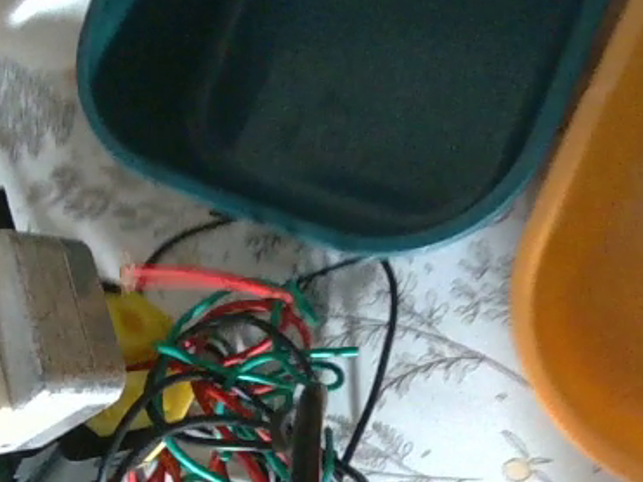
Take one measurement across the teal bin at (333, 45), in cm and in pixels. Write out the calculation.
Actual size ≈ 16.5 cm
Edge pixels: (80, 50), (590, 50)
Size in the image = 590 - 80 = 510 px
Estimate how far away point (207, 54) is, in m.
0.29
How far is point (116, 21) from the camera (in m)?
0.25
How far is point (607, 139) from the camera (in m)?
0.21
